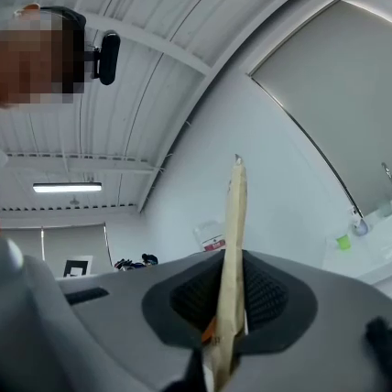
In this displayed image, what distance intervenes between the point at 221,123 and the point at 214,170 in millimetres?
519

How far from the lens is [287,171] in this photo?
0.817 meters

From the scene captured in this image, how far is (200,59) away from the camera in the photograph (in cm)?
109.8

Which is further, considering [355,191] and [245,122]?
[245,122]

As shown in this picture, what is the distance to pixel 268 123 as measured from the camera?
0.904m

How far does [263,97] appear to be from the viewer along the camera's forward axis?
91.0cm

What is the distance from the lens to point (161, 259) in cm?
309.9

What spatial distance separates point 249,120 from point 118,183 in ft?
9.332

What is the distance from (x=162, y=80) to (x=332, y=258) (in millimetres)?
2199

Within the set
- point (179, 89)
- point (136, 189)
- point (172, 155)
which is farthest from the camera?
point (136, 189)

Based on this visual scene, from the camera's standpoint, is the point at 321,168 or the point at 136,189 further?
the point at 136,189

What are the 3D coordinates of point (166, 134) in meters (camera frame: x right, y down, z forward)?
(-0.473, -0.935, 2.050)

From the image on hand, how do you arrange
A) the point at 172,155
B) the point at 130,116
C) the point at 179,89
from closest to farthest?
the point at 179,89
the point at 130,116
the point at 172,155

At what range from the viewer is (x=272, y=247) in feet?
3.112

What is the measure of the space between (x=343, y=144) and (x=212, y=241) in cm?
130.9

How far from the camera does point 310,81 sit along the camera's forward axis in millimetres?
659

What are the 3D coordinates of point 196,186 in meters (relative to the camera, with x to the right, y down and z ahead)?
(0.004, -0.120, 1.762)

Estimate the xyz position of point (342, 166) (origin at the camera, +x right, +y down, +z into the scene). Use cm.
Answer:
(98.5, -18.1, 59.1)

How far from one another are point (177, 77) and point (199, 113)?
53.3cm

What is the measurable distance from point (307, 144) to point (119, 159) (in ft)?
8.708

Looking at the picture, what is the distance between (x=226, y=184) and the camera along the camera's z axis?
1332mm

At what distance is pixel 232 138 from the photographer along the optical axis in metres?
1.228
